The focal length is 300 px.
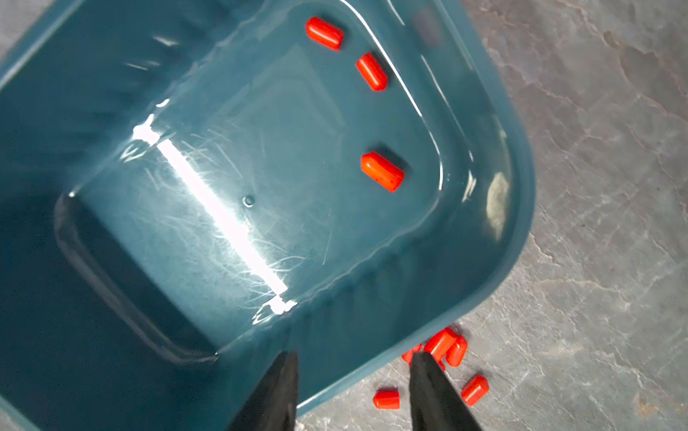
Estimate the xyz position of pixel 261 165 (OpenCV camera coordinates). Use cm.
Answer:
(-4.7, -2.7, 17.1)

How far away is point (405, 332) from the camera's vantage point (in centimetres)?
12.4

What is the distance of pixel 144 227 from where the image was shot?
18.5cm

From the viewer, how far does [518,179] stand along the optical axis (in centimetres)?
10.4

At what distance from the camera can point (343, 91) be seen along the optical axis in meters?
0.158

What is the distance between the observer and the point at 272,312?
19.8 centimetres

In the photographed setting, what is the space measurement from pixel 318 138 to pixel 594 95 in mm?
148

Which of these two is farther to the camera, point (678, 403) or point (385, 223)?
point (678, 403)

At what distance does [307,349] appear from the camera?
0.530ft

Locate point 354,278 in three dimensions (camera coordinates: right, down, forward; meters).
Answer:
(0.006, 0.035, 0.183)

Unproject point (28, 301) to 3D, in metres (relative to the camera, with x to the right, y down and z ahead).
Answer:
(-0.169, 0.042, 0.166)

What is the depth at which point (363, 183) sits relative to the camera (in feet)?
0.563

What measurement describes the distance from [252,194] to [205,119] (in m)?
0.046

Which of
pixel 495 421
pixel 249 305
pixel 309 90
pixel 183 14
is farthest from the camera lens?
pixel 495 421

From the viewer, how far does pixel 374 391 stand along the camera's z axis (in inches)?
8.49

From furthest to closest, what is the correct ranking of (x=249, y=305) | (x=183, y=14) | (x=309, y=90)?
(x=249, y=305), (x=309, y=90), (x=183, y=14)

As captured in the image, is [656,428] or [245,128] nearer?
[245,128]

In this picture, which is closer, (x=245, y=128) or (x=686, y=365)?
(x=245, y=128)

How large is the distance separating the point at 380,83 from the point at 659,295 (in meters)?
0.213

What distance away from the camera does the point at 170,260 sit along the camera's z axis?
0.191m

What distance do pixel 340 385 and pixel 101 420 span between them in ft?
0.448

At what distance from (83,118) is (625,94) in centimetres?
27.4

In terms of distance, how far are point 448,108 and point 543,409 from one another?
0.207m
